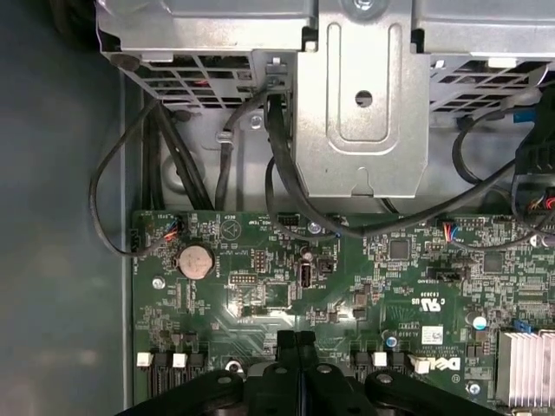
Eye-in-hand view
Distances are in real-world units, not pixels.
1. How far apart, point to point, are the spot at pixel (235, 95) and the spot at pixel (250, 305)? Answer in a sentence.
The distance of the spot at pixel (235, 95) from the spot at pixel (250, 305) is about 12.2cm.
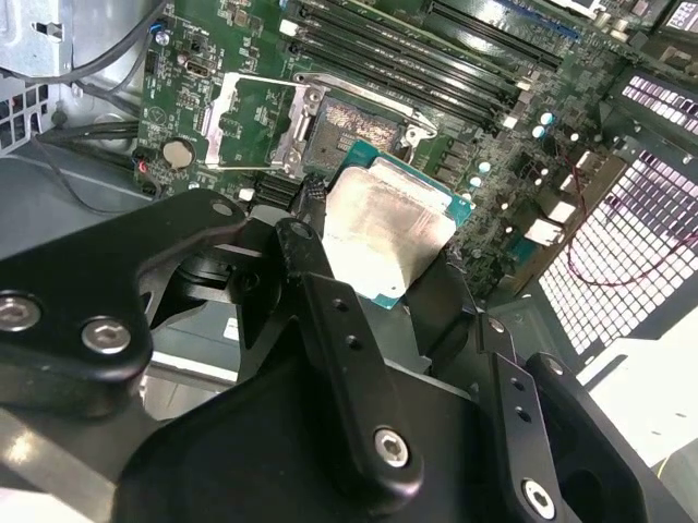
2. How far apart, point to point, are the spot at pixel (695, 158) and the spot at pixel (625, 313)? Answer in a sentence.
The distance of the spot at pixel (695, 158) from the spot at pixel (625, 313) is about 9.0cm.
